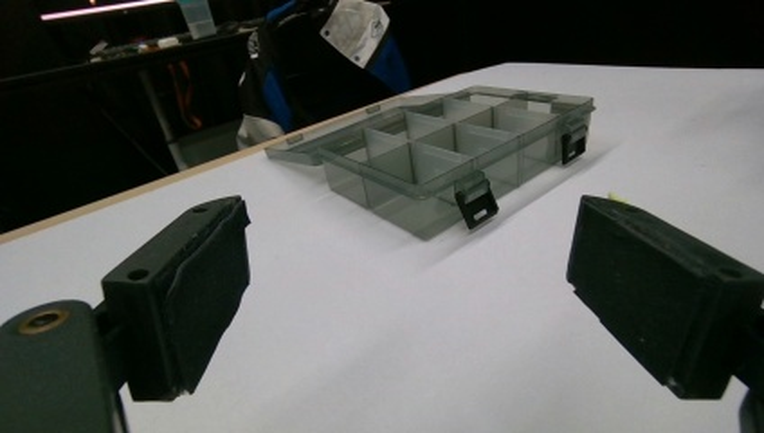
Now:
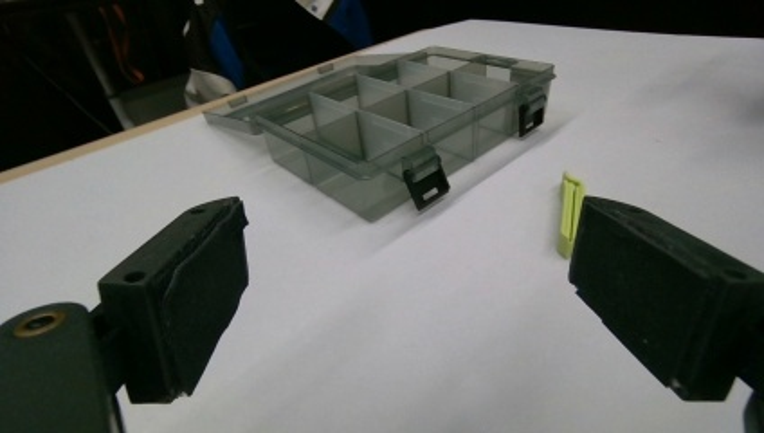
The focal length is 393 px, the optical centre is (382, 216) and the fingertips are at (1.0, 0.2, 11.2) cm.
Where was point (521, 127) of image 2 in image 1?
[564, 155]
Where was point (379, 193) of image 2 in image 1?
[432, 215]
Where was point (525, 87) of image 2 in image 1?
[566, 118]
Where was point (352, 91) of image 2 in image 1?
[401, 126]
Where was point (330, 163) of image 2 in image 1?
[389, 186]
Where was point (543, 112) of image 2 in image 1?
[585, 141]
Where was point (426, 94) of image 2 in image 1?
[472, 127]
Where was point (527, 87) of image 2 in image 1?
[568, 118]
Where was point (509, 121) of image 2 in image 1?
[551, 151]
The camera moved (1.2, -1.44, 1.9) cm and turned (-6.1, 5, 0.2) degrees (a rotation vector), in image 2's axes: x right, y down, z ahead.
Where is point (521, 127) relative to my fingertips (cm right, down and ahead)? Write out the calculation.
Same point in image 1: (564, 155)
Lens distortion: small
Corrected for the turn = (564, 155) rotated by (6.1, -5, -0.2) degrees = (527, 114)
Shift in y = 114 - 127 = -13 px
Pixels from centre = 114 - 216 = -102 px
Depth = (focal length · move down - pixels from centre · move ahead) / shift = (393 · (-1.44) - (-102) · 1.9) / (-13) = (-565.92 - (-193.8)) / (-13) = -372.12 / (-13) = 28.6 cm
Right of the camera = (x - centre x) · depth / focal length = (521 - 382) · 28.6 / 393 = 10.1 cm
Down from the camera = (y - centre y) · depth / focal length = (127 - 216) · 28.6 / 393 = -6.5 cm
Offset = (right, down, depth) - fingertips = (10.1, -6.5, 28.6) - (1.0, 0.2, 11.2) = (9.1, -6.7, 17.4) cm
If I closed now, would that point be between the fingertips? no
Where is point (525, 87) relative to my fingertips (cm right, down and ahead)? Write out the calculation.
Same point in image 1: (566, 118)
Lens distortion: small
Corrected for the turn = (566, 118) rotated by (6.1, -5, -0.2) degrees = (530, 76)
Shift in y = 76 - 87 = -11 px
Pixels from centre = 76 - 216 = -140 px
Depth = (focal length · move down - pixels from centre · move ahead) / shift = (393 · (-1.44) - (-140) · 1.9) / (-11) = (-565.92 - (-266)) / (-11) = -299.92 / (-11) = 27.3 cm
Right of the camera ≈ 10.0 cm
Down from the camera ≈ -9.1 cm
Offset = (right, down, depth) - fingertips = (10.0, -9.1, 27.3) - (1.0, 0.2, 11.2) = (9.0, -9.3, 16.1) cm
If I closed now, would that point be between the fingertips? no
